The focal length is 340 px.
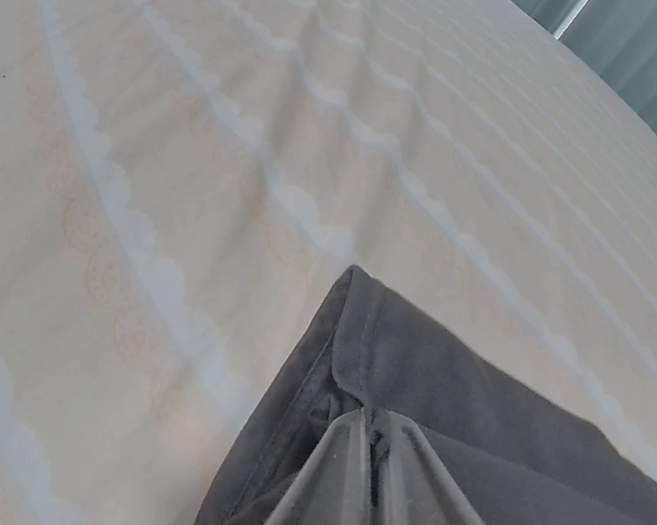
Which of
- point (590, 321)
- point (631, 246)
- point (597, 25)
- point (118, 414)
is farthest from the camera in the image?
point (597, 25)

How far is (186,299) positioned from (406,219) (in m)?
0.121

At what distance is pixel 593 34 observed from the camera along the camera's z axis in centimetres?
90.9

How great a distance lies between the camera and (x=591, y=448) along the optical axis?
0.456ft

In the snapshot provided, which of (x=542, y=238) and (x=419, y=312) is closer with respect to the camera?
(x=419, y=312)

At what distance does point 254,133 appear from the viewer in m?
0.185

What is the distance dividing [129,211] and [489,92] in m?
0.363

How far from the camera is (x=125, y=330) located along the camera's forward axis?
11.9 centimetres

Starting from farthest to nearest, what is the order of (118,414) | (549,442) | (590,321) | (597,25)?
(597,25) → (590,321) → (549,442) → (118,414)

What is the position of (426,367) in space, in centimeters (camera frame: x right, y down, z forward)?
(4.1, 4.6, 14.0)

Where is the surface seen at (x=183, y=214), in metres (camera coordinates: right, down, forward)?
(-0.066, -0.021, 0.149)

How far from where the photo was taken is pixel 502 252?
19.9 cm

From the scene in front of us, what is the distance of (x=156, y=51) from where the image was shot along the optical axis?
0.658ft

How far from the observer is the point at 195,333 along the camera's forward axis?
0.415 feet

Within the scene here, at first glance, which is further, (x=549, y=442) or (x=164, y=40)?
(x=164, y=40)

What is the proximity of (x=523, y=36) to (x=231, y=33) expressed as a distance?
0.706 meters

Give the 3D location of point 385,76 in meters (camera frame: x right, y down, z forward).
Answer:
(0.046, -0.158, 0.261)

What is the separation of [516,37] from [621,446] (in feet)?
2.429

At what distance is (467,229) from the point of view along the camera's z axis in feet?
0.651

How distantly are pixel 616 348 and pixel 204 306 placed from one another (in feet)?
0.871

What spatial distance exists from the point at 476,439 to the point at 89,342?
160 mm

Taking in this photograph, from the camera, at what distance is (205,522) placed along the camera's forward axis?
9.3cm

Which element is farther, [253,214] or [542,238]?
[542,238]
